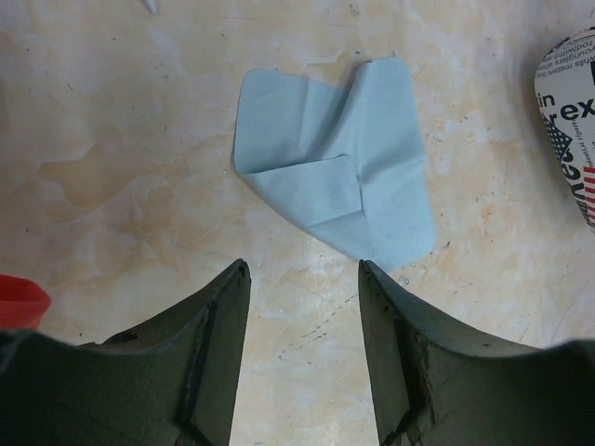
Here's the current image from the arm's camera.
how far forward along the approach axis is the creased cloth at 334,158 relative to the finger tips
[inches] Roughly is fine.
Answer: 4
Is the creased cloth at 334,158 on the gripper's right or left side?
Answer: right
